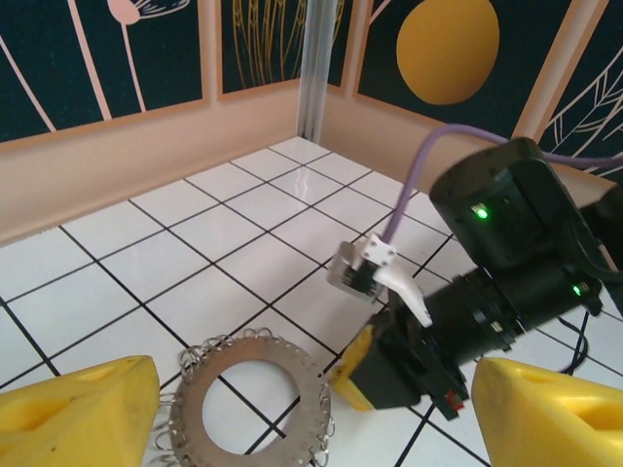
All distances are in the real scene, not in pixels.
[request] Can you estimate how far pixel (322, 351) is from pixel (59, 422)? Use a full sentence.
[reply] The distance separating pixel (59, 422) and pixel (322, 351) is roughly 359 mm.
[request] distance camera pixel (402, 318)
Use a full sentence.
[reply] From where the picture was taken, pixel (402, 318) is about 291 mm away.
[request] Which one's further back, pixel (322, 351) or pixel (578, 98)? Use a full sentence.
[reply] Between pixel (322, 351) and pixel (578, 98), the one lying at greater depth is pixel (578, 98).
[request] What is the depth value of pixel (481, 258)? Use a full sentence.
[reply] Measured from the camera, pixel (481, 258) is 252 mm away.
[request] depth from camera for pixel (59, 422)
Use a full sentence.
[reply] Pixel (59, 422) lies at roughly 63 mm from the camera.
